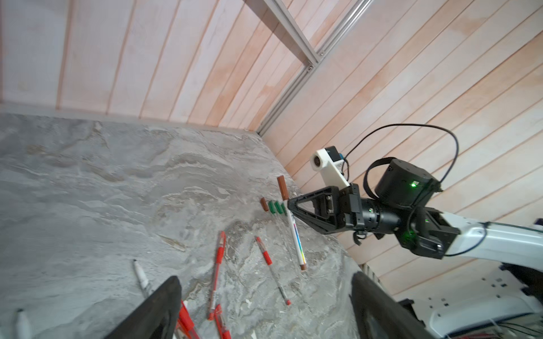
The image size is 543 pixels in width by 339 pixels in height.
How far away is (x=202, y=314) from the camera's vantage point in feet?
0.944

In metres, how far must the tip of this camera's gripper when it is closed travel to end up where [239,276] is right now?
0.310

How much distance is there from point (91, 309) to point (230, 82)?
558mm

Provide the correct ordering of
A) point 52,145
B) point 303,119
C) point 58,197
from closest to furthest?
point 58,197 < point 52,145 < point 303,119

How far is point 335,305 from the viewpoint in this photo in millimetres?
499

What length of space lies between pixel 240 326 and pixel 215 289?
0.069 m

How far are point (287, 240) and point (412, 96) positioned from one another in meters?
0.621

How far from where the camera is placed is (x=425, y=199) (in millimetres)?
282

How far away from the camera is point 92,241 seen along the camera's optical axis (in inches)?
10.07

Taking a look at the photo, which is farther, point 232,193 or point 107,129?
point 232,193

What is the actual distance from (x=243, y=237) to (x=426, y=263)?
2.323 feet

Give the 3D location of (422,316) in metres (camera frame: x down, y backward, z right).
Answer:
(0.311, -0.440, 0.361)

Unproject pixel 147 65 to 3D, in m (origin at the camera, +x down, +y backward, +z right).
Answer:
(-0.214, -0.400, -0.251)

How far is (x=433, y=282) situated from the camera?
69.0cm

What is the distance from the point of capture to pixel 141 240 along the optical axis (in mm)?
296

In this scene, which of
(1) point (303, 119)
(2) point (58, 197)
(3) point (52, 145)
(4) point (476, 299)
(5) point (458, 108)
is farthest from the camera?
(1) point (303, 119)

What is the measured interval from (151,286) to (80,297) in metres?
0.074

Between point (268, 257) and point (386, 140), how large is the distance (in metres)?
0.590

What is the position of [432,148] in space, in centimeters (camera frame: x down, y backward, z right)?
(-8.0, -64.3, 56.2)

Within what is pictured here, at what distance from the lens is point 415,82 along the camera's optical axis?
0.641 meters

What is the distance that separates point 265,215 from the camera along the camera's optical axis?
537 mm

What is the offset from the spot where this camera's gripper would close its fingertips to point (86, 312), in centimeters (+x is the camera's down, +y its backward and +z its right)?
(9.7, -11.9, -20.4)

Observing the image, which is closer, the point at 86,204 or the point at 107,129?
the point at 86,204

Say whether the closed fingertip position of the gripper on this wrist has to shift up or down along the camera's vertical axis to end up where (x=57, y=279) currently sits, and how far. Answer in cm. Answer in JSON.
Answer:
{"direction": "down", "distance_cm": 6.2}

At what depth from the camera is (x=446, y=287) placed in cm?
67.4

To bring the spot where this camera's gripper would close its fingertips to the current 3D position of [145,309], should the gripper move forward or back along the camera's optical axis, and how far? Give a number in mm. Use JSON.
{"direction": "back", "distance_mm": 25}
